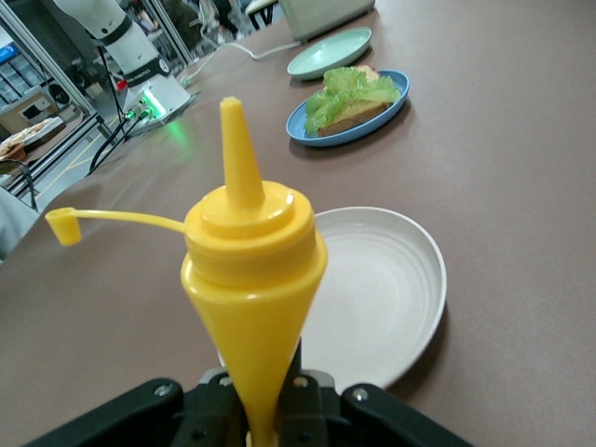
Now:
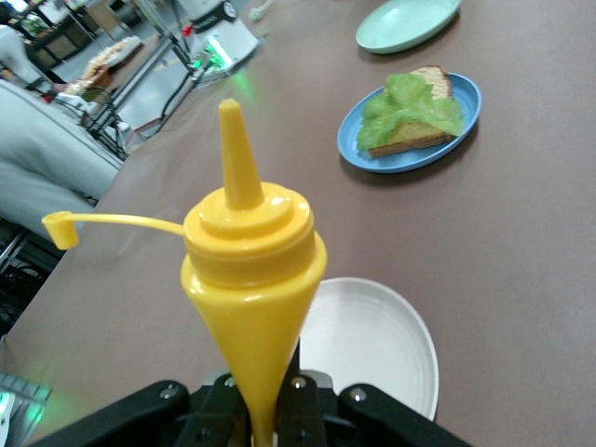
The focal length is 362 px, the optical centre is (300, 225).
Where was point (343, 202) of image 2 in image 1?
[300, 175]
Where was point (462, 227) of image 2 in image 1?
[419, 161]
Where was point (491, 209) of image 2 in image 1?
[439, 143]
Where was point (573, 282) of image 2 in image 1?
[527, 167]
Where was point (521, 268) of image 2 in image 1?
[480, 171]
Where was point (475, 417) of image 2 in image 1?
[484, 286]
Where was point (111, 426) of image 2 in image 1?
on the gripper
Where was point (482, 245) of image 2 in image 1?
[441, 167]
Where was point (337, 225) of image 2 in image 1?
[299, 191]
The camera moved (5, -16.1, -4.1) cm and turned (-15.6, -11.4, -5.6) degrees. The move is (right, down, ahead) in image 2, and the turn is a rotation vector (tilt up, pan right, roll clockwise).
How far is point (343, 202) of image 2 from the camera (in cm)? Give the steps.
Match in image 1: (300, 175)
Lens distortion: small
Corrected for the turn = (300, 175) rotated by (15.6, 11.4, 5.6) degrees = (387, 69)
Shift in y = 69 - 202 = -133 px
Pixels from centre = 69 - 225 = -156 px
Depth = (focal length * move down - pixels from centre * move ahead) / shift = (362 * (-16.1) - (-156) * (-4.1)) / (-133) = (-5828.2 - 639.6) / (-133) = -6467.8 / (-133) = 48.6 cm
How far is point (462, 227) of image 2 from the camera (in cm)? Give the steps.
Match in image 1: (419, 161)
Lens distortion: small
Corrected for the turn = (419, 161) rotated by (15.6, 11.4, 5.6) degrees = (535, 58)
Shift in y = 58 - 227 = -169 px
Pixels from centre = 58 - 225 = -167 px
Depth = (focal length * move down - pixels from centre * move ahead) / shift = (362 * (-16.1) - (-167) * (-4.1)) / (-169) = (-5828.2 - 684.7) / (-169) = -6512.9 / (-169) = 38.5 cm
